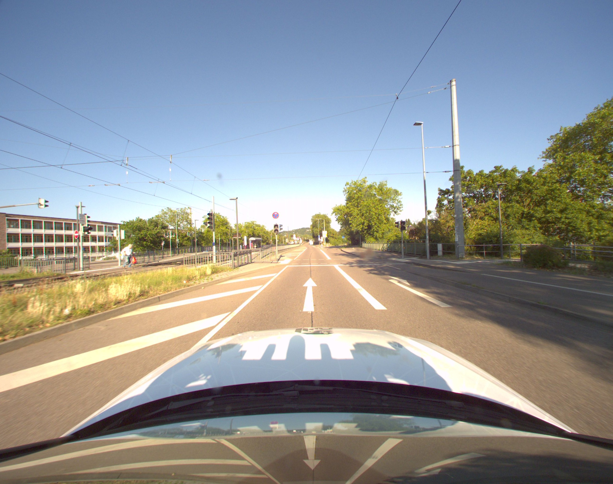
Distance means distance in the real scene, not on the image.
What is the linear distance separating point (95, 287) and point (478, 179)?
2824 cm

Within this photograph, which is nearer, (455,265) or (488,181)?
(455,265)

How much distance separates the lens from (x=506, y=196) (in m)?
22.7

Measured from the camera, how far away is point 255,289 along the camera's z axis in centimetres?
766

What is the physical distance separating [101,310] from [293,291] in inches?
182

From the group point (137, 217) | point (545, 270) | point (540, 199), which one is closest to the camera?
point (545, 270)

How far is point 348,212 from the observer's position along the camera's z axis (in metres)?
51.3

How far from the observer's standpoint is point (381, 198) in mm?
46913

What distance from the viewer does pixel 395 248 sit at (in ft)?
83.6

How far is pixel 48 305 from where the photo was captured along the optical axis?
4.49 metres

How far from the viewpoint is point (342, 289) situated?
7344 mm

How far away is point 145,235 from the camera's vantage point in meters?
44.2

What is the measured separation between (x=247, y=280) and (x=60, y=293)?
5225mm

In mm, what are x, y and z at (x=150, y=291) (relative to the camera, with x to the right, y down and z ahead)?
(-4637, 1442, 6637)

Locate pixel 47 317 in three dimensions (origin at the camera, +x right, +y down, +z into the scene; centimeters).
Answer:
(-489, 140, 426)

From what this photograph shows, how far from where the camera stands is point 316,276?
34.3 ft

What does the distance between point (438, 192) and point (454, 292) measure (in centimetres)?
2346

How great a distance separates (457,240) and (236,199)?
588 inches

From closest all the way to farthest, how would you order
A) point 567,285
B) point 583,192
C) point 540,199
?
1. point 567,285
2. point 540,199
3. point 583,192

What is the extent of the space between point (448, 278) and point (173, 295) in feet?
30.1

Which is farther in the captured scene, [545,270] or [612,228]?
[612,228]

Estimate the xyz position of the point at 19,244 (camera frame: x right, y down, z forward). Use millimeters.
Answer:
(-86264, 1172, 67816)

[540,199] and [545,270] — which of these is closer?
[545,270]
